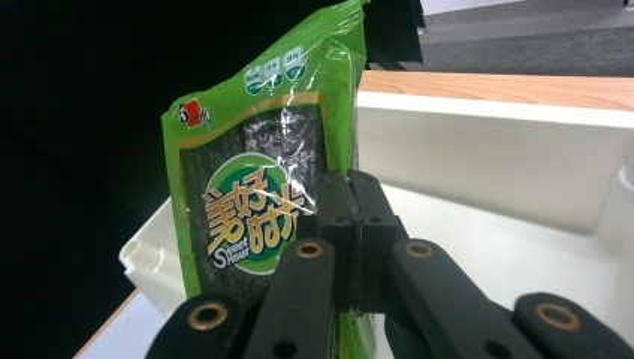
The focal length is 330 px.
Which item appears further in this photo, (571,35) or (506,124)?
(571,35)

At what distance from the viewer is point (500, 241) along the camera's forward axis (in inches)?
8.45

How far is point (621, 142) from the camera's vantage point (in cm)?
14.6

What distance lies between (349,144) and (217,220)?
63 mm

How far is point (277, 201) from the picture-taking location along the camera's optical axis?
122 mm

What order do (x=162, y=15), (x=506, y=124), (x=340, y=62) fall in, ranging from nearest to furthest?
(x=340, y=62), (x=506, y=124), (x=162, y=15)

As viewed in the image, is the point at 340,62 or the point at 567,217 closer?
the point at 340,62

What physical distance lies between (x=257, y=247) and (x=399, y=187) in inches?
7.11

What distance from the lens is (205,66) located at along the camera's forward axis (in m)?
1.064

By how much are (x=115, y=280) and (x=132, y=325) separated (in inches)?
32.81

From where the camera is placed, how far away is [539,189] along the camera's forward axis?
0.193 m

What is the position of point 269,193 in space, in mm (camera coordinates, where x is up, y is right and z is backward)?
(-6, -18, -124)

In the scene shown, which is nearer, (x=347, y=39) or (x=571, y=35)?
(x=347, y=39)

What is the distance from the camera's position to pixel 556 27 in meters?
1.253

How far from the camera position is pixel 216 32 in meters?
1.064

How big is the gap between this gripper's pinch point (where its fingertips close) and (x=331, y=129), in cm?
2.5

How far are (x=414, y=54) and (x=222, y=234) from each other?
129.3cm

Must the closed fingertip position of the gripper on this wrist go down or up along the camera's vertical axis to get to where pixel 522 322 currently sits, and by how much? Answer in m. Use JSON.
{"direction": "down", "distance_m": 0.018}

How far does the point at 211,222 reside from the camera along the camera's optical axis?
13.6 centimetres

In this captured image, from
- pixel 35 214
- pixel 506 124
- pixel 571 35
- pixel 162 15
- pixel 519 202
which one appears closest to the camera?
pixel 506 124

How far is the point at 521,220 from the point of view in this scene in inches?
8.54

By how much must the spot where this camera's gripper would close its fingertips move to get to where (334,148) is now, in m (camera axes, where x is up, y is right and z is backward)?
(0.017, -0.002, -0.004)

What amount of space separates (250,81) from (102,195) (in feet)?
3.289

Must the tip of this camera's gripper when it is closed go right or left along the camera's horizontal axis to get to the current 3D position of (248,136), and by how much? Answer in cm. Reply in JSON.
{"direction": "left", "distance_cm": 3.6}

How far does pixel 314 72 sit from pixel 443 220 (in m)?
0.171

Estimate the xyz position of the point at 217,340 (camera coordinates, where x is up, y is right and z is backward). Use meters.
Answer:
(-0.025, -0.015, -0.050)

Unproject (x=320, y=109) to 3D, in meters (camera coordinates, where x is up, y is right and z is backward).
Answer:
(0.025, 0.002, -0.117)
